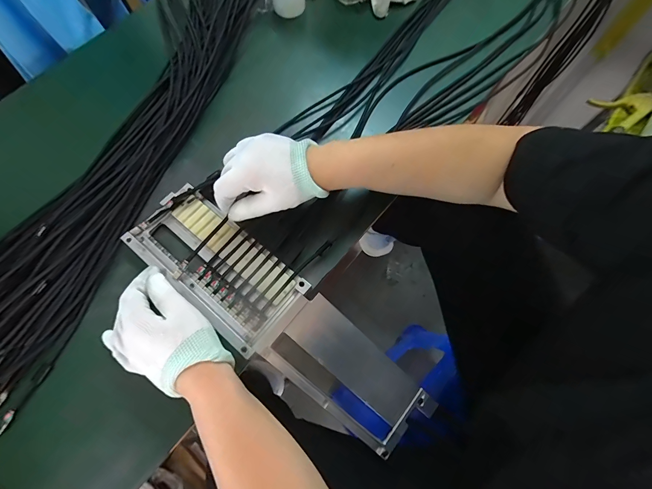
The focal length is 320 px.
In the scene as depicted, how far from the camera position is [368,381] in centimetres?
35.4

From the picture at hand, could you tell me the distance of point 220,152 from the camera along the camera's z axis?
0.457m

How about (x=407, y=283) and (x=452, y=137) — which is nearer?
(x=452, y=137)

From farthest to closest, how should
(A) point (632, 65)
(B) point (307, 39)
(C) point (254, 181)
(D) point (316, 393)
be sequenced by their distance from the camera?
1. (A) point (632, 65)
2. (B) point (307, 39)
3. (D) point (316, 393)
4. (C) point (254, 181)

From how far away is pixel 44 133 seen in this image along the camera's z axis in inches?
21.58

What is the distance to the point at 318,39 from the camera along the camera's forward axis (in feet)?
1.717

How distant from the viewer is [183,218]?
0.377 m

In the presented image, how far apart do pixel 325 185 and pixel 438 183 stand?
0.118 meters

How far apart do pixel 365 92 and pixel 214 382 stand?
1.308 feet

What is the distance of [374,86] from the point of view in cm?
44.2

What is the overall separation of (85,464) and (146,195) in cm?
27.9

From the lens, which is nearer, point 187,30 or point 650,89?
point 187,30

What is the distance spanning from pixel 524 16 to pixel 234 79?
1.454 feet

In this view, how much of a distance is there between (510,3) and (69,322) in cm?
88.5

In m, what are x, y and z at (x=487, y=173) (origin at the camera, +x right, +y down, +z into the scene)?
(0.164, -0.072, 0.321)

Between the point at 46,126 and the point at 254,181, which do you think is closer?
the point at 254,181

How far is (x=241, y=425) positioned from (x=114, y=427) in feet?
0.458

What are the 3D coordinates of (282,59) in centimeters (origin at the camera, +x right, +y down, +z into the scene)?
(-7.2, -30.4, 52.3)

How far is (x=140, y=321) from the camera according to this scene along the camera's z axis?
27.6 centimetres

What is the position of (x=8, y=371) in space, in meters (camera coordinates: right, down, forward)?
(-0.325, 0.130, 0.325)

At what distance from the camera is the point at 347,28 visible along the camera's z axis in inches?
20.25

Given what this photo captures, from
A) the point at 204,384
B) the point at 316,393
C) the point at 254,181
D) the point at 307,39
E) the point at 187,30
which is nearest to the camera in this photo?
the point at 204,384

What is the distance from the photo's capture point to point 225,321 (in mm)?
333
